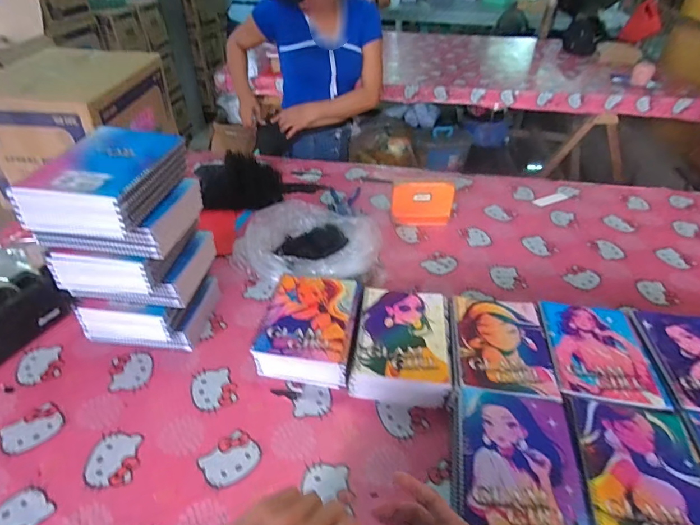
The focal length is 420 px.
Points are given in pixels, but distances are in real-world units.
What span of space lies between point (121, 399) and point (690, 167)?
269.0 centimetres

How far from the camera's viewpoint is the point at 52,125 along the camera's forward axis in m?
0.977

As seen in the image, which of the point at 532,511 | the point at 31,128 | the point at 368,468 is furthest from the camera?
the point at 31,128

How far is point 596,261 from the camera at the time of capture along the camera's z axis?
1.020 metres

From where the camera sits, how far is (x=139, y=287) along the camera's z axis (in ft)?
2.094

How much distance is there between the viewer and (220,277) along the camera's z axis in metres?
0.935

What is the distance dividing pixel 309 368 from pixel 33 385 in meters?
0.475

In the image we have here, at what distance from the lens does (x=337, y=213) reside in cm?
105.3

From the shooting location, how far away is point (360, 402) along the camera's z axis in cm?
69.9

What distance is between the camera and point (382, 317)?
0.748 m

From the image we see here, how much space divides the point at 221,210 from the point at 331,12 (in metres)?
0.689

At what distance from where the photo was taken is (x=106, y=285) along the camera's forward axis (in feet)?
2.119

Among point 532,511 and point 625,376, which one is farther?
point 625,376

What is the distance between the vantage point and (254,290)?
2.975 feet

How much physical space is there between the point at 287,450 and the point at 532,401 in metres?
0.377

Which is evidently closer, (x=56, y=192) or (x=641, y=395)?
(x=56, y=192)

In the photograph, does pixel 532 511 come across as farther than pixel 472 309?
No

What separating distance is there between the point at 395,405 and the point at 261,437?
22.4 centimetres

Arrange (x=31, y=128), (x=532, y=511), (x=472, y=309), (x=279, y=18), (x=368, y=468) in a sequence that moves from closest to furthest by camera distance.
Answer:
(x=532, y=511)
(x=368, y=468)
(x=472, y=309)
(x=31, y=128)
(x=279, y=18)

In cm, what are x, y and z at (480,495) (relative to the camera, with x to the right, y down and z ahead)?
(16.2, 29.0, 52.0)

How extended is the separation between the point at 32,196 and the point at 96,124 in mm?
507

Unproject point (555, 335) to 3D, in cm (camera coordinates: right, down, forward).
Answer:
(35.4, 12.6, 72.1)

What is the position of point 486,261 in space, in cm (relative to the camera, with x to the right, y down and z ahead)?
(33.0, -0.3, 100.8)
